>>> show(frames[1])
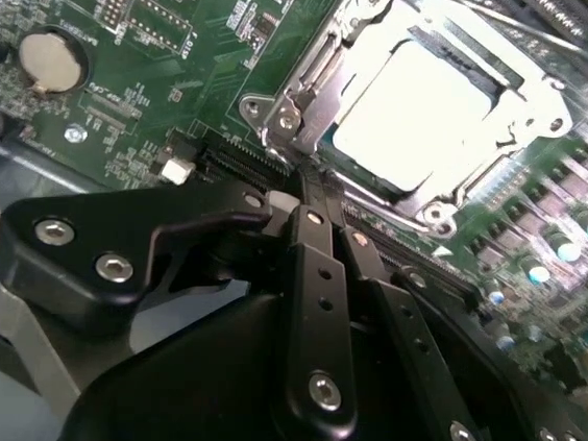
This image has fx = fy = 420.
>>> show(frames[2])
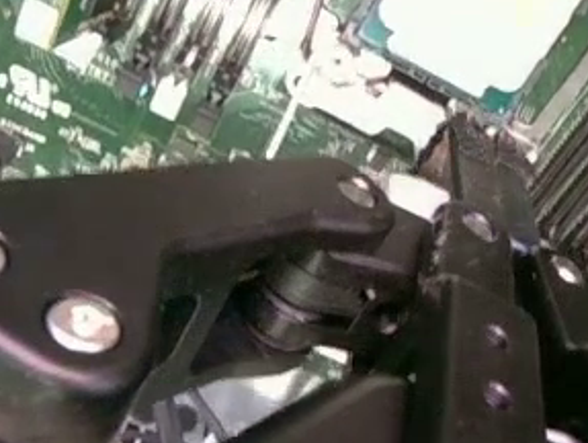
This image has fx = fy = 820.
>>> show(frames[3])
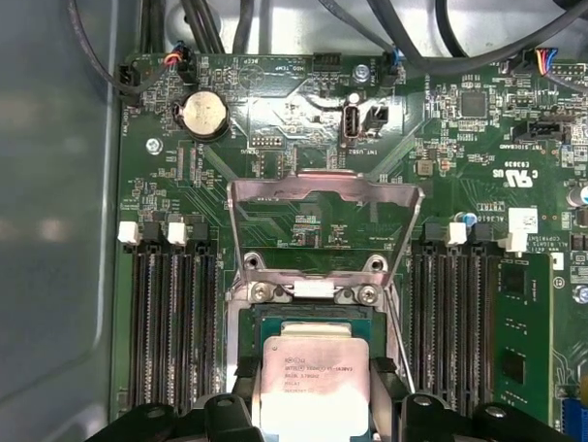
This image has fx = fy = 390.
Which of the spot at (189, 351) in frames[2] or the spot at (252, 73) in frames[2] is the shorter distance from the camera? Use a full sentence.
Of the spot at (189, 351) in frames[2] and the spot at (252, 73) in frames[2], nearest the camera position is the spot at (189, 351) in frames[2].

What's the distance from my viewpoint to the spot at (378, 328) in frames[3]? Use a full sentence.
The spot at (378, 328) in frames[3] has a depth from the camera of 16.9 centimetres.

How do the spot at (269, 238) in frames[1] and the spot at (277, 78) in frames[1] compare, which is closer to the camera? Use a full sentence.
Between the spot at (269, 238) in frames[1] and the spot at (277, 78) in frames[1], the one more in the foreground is the spot at (269, 238) in frames[1].

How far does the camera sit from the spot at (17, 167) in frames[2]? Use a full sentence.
Relative to the camera, the spot at (17, 167) in frames[2] sits at a depth of 25.3 centimetres.

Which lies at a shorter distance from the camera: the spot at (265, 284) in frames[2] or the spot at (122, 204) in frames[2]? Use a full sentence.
Between the spot at (122, 204) in frames[2] and the spot at (265, 284) in frames[2], the nearer to the camera turns out to be the spot at (122, 204) in frames[2].

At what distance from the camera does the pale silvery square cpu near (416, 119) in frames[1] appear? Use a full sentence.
In camera coordinates, the pale silvery square cpu near (416, 119) in frames[1] has a depth of 14.1 centimetres.

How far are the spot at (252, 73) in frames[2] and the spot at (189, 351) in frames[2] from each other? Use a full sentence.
The direct distance between the spot at (252, 73) in frames[2] and the spot at (189, 351) in frames[2] works out to 13.6 centimetres.

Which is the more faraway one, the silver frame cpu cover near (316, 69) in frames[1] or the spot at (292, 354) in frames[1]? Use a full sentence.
Comparing the spot at (292, 354) in frames[1] and the silver frame cpu cover near (316, 69) in frames[1], the more distant object is the silver frame cpu cover near (316, 69) in frames[1].

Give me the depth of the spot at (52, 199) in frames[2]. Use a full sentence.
The spot at (52, 199) in frames[2] sits 8.5 centimetres from the camera.

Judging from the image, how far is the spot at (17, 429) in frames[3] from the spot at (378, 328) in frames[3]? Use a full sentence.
As the crow flies, the spot at (17, 429) in frames[3] to the spot at (378, 328) in frames[3] is 13.5 centimetres.

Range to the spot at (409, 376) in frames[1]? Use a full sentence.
Looking through the camera, the spot at (409, 376) in frames[1] is about 7.5 centimetres away.

